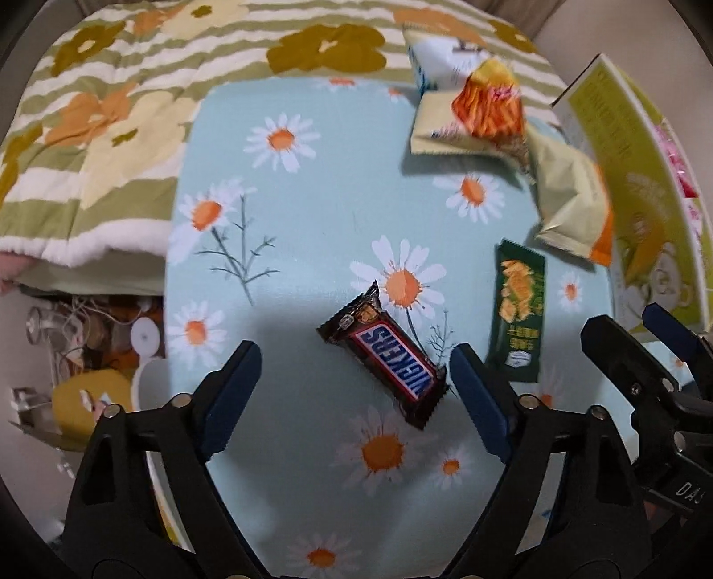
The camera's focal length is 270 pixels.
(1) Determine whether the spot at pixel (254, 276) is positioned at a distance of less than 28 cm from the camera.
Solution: Yep.
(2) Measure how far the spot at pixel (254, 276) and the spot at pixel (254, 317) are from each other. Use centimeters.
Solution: 2.4
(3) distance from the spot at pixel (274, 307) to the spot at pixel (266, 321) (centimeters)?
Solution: 0.9
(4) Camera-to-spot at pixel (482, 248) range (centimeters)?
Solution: 17.8
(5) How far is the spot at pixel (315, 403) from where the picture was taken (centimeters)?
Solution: 14.0
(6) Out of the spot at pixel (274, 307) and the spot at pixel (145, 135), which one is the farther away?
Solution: spot at pixel (145, 135)
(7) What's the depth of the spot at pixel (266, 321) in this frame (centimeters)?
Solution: 14.6
